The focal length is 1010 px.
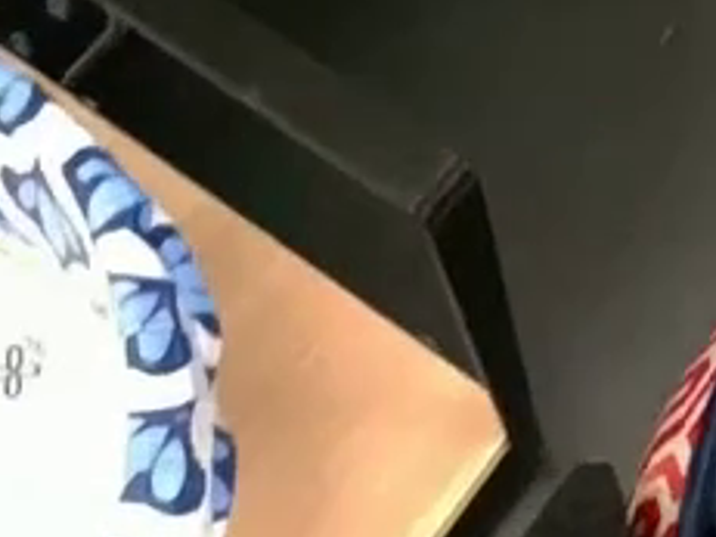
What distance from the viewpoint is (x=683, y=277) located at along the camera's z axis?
0.990 ft

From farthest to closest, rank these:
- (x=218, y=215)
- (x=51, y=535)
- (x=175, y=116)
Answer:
(x=175, y=116) > (x=218, y=215) > (x=51, y=535)

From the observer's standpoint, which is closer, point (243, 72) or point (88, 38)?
point (243, 72)

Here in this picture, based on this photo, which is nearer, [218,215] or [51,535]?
[51,535]

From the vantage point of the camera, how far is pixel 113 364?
0.217 meters

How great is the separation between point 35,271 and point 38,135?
4.6cm

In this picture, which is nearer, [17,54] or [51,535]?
[51,535]

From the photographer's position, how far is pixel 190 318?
0.683 ft

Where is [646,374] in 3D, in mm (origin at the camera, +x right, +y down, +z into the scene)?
(86, 31, 293)

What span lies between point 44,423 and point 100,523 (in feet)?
0.189

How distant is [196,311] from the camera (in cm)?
21.1

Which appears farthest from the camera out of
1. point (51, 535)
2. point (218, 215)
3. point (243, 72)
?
point (218, 215)

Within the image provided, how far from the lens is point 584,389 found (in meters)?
0.296

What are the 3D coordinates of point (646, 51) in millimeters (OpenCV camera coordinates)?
(97, -73, 334)

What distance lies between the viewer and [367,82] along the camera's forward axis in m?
0.354

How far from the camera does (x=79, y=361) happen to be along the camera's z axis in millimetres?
247

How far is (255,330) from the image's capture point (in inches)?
11.05

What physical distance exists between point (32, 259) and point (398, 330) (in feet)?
0.286

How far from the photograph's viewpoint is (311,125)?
0.142 metres

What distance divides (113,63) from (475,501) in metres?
0.195

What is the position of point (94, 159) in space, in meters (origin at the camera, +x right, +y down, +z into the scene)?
(-0.050, -0.021, 0.217)

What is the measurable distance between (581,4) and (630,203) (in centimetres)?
7.7

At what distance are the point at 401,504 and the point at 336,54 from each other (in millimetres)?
171
